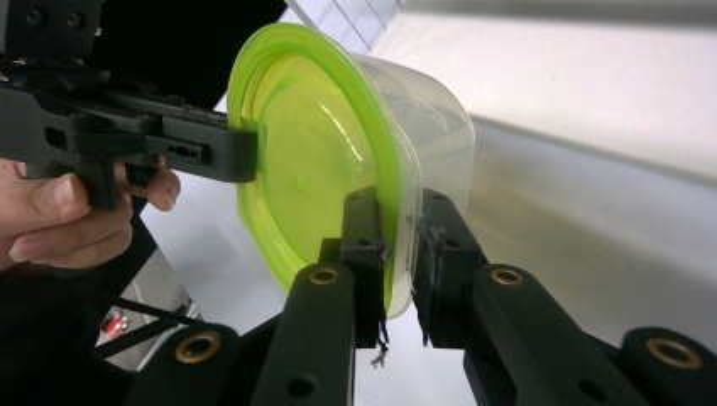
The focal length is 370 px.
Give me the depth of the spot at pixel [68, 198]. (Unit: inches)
~6.5 in
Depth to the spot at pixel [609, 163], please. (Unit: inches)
~7.8 in
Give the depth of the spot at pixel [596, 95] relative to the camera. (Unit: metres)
~0.206 m
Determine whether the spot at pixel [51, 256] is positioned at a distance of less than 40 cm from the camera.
Yes
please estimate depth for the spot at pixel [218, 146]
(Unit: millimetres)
~156 mm
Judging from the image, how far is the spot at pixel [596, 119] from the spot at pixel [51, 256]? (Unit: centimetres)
~29.9 cm
